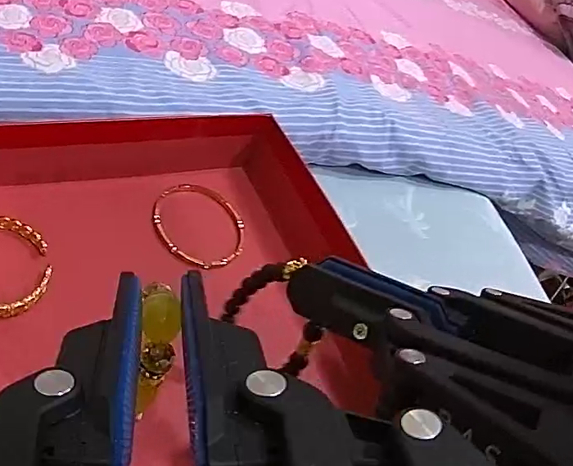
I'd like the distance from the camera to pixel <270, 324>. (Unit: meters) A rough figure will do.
around 0.28m
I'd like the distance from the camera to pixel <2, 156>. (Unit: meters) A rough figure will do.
around 0.24m
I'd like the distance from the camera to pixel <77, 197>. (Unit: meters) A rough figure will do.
around 0.28m
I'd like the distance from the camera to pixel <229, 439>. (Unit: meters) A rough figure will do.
around 0.07m
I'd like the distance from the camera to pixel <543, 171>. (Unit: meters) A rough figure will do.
around 0.51m
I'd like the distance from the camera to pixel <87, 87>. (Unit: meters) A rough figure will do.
around 0.29m
